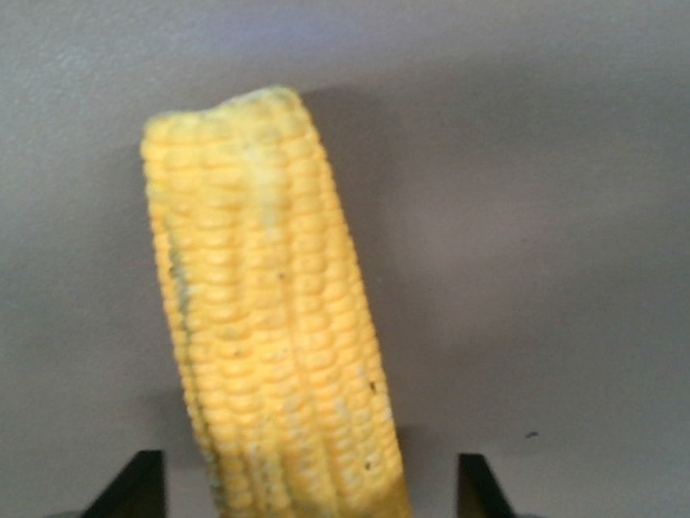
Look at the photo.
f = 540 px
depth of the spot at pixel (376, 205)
15.0 cm.
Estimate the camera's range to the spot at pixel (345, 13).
Its depth is about 13.6 cm.
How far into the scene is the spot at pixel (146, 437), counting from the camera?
About 17.4 cm.
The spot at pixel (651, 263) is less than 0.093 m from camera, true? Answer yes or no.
no
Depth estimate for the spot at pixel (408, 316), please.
Its depth is about 16.1 cm.
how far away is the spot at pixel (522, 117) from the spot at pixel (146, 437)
About 15.0 cm apart.
